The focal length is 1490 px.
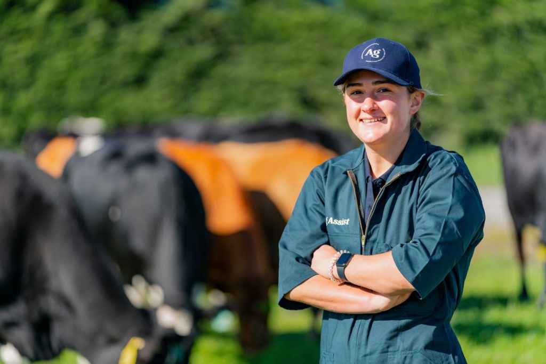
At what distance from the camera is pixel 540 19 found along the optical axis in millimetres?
14820

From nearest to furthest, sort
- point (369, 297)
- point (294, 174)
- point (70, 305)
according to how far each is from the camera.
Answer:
point (369, 297)
point (70, 305)
point (294, 174)

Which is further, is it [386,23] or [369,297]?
[386,23]

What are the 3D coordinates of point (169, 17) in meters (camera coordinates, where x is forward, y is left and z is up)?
(32.41, 2.25, 3.58)

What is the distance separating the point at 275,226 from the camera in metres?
13.9

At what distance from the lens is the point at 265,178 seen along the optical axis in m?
14.3

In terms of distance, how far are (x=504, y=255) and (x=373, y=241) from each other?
15.5m

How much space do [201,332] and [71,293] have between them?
3.44 m

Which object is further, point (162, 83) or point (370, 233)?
point (162, 83)

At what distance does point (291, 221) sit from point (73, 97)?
78.0 ft

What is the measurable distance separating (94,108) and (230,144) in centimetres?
1346

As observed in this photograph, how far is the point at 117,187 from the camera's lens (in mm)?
11625

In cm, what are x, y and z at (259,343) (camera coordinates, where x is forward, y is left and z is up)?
(1245, 11, -135)

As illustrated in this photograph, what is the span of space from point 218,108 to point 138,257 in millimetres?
23512

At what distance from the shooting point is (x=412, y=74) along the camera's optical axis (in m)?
4.57

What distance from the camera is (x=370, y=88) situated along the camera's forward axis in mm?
4637

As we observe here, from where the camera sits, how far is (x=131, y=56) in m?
30.9

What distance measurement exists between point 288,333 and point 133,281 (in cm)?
453

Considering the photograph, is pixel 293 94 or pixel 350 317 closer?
pixel 350 317

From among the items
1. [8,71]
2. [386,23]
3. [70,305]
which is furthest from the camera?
[386,23]

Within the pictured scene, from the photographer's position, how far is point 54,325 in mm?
8883

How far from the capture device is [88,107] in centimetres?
2919

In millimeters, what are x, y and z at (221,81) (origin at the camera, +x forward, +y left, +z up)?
(33937, 1174, 2286)
